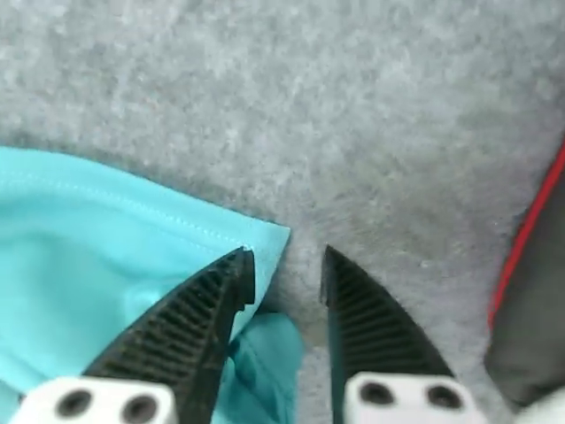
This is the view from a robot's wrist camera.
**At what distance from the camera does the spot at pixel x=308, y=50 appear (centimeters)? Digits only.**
11.7

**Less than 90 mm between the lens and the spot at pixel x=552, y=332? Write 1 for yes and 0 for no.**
0

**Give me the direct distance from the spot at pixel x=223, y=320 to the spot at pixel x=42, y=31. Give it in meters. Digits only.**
0.099

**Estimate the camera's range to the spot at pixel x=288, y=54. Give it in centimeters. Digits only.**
11.7

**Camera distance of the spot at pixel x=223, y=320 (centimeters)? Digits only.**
10.5

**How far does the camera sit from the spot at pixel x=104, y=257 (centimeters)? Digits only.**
13.6

